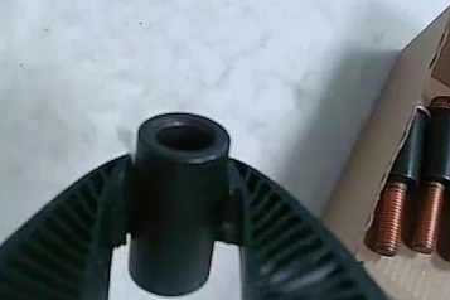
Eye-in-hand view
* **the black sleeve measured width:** 2.2 cm
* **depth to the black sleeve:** 12.0 cm
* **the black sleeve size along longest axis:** 4.2 cm
